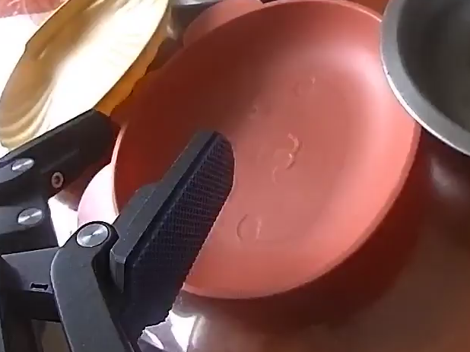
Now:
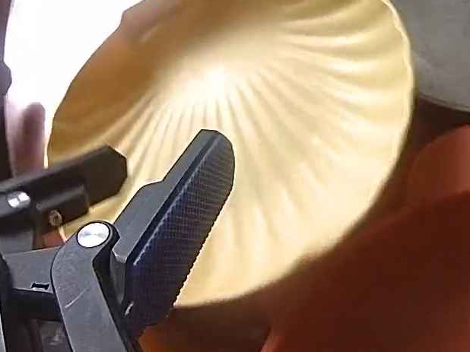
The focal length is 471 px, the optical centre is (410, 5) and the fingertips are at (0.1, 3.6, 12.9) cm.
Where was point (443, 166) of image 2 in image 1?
[200, 25]
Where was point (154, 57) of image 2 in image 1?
[49, 66]
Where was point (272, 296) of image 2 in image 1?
[115, 113]
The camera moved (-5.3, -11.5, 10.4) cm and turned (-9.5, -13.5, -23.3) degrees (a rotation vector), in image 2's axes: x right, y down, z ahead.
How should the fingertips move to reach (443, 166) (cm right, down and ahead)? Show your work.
Match in image 1: (200, 25)
Lens distortion: significant, but it mostly cancels in the depth
Corrected for the turn = (200, 25) rotated by (9.5, 13.5, 23.3) degrees = (341, -109)
Shift in y = -109 - 166 = -275 px
Pixels from centre = -109 - 5 = -114 px
Depth = (focal length * move down - pixels from centre * move ahead) / shift = (471 * (-11.5) - (-114) * 10.4) / (-275) = (-5416.5 - (-1185.6)) / (-275) = -4230.9 / (-275) = 15.4 cm
Right of the camera: about 1.1 cm
Down from the camera: about 5.5 cm
From the fingertips = (right, down, depth) - fingertips = (1.1, 5.5, 15.4) - (0.1, 3.6, 12.9) = (1.0, 1.9, 2.5) cm
Would the fingertips close on that exact spot? no
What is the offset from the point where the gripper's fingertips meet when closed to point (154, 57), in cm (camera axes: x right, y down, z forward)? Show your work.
Match in image 1: (49, 66)
Lens distortion: too large to triangulate
Depth by eye: about 18.9 cm
Right of the camera: about -11.6 cm
Down from the camera: about 2.3 cm
From the fingertips = (right, down, depth) - fingertips = (-11.6, 2.3, 18.9) - (0.1, 3.6, 12.9) = (-11.7, -1.3, 6.0) cm
Would the fingertips close on that exact spot? no
